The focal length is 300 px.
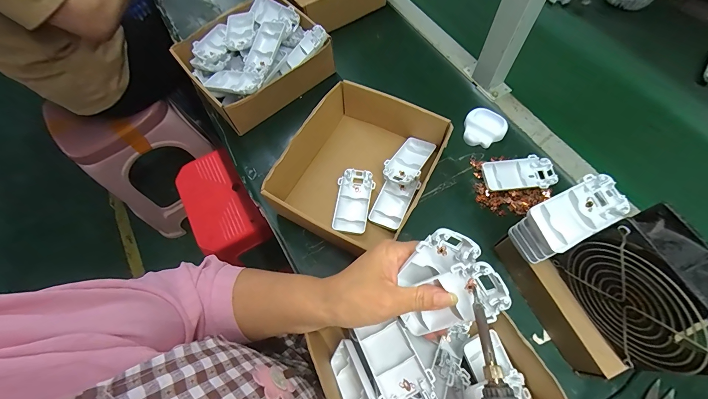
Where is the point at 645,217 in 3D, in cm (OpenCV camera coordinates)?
(24.4, 1.5, 25.6)

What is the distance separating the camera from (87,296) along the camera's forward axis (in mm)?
223

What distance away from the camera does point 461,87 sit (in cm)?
51.2

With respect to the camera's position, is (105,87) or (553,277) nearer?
(553,277)

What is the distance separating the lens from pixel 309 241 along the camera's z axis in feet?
1.377

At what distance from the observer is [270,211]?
443mm

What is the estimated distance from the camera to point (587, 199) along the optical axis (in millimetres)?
300

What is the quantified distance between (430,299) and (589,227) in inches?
6.56

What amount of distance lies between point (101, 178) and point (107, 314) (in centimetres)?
95.5

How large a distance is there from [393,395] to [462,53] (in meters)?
0.527

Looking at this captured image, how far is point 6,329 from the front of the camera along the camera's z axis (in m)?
0.167

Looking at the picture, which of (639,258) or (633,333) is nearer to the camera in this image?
(639,258)

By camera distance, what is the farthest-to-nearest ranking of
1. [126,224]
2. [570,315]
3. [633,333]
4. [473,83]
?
[126,224]
[473,83]
[570,315]
[633,333]

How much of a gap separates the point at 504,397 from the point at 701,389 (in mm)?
311

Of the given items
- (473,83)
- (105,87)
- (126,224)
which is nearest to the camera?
(473,83)

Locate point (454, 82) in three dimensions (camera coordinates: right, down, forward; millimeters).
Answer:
(172, -200, 521)

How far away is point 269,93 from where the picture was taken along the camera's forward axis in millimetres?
464

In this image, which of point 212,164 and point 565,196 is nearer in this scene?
point 565,196

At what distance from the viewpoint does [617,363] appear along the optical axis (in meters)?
0.296

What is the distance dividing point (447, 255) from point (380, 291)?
0.067m

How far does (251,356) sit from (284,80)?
1.237 feet

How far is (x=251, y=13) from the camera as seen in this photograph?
0.513 m

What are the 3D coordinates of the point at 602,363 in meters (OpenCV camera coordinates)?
(0.244, 0.160, 0.299)
